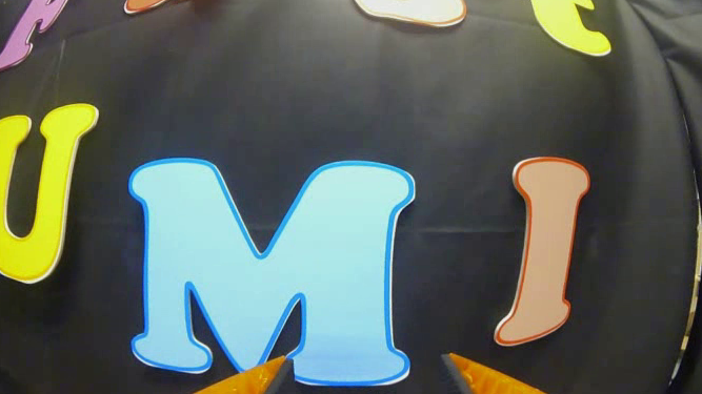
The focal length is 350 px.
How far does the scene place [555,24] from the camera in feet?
1.418

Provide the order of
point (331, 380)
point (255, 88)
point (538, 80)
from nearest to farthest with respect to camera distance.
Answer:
point (331, 380) → point (255, 88) → point (538, 80)

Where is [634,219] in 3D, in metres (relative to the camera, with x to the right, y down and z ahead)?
(0.455, 0.031, 0.394)

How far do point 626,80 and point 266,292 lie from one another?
2.292 feet

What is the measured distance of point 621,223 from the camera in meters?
0.398

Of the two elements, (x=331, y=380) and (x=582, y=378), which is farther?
(x=582, y=378)

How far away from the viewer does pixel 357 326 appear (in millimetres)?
335

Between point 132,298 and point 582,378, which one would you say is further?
point 582,378

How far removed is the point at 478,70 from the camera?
0.406 meters

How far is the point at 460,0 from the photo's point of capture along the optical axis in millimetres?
434

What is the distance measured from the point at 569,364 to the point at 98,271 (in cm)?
70.8

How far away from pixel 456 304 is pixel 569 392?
0.338m

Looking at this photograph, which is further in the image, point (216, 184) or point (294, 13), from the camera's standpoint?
point (294, 13)

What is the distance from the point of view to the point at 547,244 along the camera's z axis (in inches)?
15.06

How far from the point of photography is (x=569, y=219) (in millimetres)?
388

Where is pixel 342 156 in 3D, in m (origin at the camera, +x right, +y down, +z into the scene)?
(-0.010, -0.052, 0.370)

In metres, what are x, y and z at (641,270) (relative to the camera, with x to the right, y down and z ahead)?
(0.475, 0.128, 0.379)

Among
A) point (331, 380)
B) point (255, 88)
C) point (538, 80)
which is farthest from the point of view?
point (538, 80)

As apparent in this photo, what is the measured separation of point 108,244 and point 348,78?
1.250 ft

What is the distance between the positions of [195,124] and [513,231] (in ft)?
1.367

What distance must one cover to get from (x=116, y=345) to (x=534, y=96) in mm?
696

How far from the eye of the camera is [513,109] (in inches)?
15.72

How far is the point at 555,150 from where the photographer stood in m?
0.395
